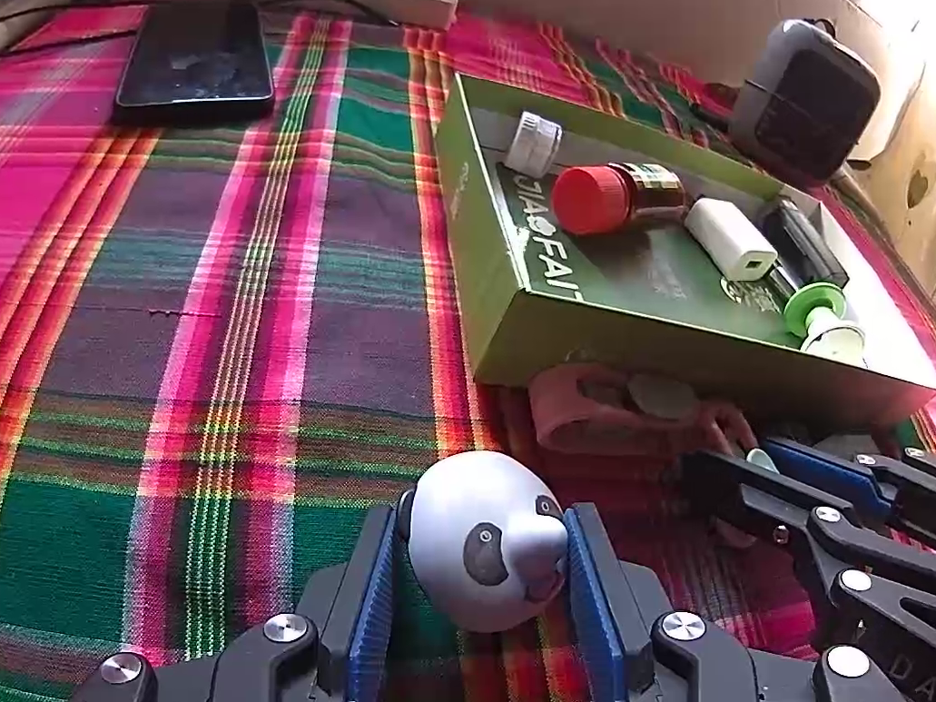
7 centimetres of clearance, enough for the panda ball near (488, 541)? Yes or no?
Yes
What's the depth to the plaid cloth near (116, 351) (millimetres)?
It's roughly 131 millimetres from the lens.
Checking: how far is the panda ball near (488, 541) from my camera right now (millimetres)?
108 millimetres, roughly.
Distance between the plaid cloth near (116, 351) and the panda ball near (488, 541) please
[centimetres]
My estimate is 11.2 centimetres.
